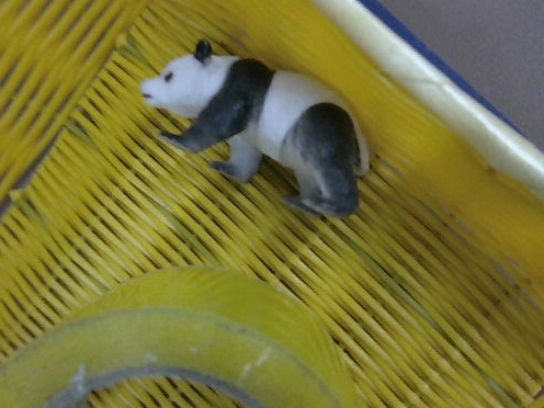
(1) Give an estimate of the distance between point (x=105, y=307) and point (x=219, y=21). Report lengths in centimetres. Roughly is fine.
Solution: roughly 13 cm
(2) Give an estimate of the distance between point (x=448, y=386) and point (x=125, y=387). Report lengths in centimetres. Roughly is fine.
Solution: roughly 14 cm
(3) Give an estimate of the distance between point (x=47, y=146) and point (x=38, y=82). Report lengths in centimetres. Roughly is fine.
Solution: roughly 3 cm
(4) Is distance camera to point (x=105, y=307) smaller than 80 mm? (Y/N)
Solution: N
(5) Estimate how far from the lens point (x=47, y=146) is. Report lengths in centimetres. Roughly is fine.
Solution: It's 23 cm away.
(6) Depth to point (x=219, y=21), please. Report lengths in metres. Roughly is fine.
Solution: About 0.20 m from the camera.
